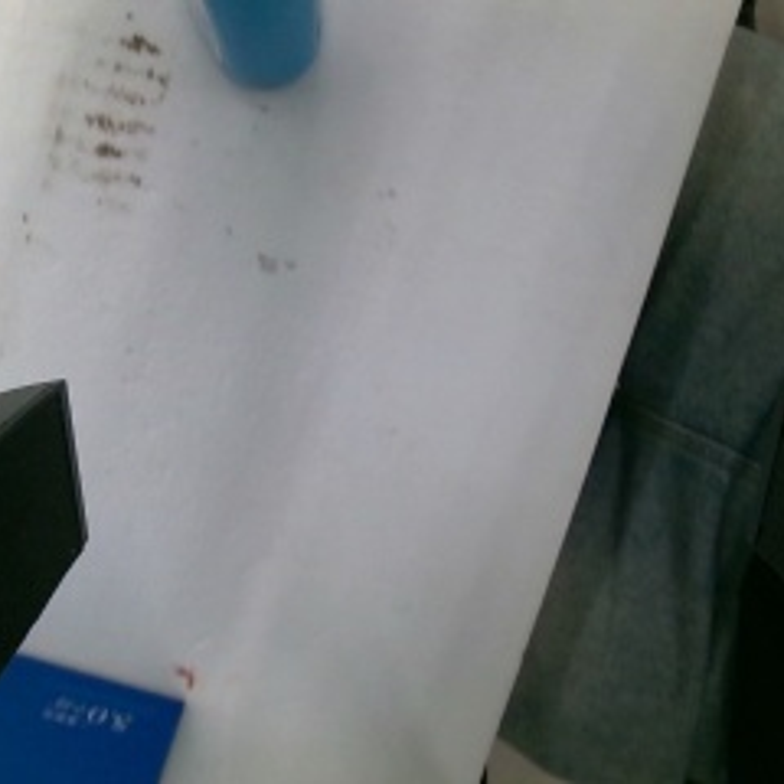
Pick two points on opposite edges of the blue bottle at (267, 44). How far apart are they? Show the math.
True size ≈ 4.0 cm
Edge pixels: (213, 44), (318, 44)
Size in the image = 318 - 213 = 105 px
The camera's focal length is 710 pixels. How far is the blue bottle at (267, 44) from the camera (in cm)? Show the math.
Depth = focal length * true size / size in the image = 710 * 4.0 / 105 = 27.0 cm
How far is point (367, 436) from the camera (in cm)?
31.2
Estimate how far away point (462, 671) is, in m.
0.325
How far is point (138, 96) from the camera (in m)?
0.293
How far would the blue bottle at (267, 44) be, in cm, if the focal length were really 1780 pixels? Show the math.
Depth = focal length * true size / size in the image = 1780 * 4.0 / 105 = 67.8 cm
